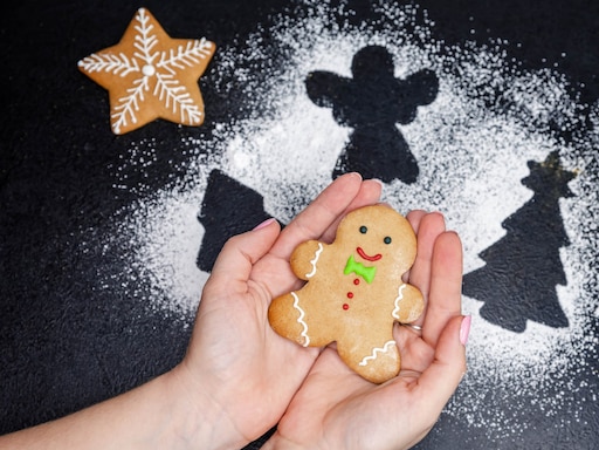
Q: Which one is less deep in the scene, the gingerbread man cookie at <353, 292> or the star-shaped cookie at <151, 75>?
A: The gingerbread man cookie
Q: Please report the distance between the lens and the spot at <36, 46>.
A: 72.4 cm
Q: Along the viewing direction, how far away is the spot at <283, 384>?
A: 60.6 cm
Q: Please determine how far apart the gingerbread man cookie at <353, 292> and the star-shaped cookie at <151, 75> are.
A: 22.4 cm
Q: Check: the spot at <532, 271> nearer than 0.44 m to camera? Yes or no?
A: No
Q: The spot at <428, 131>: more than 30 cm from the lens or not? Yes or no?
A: Yes
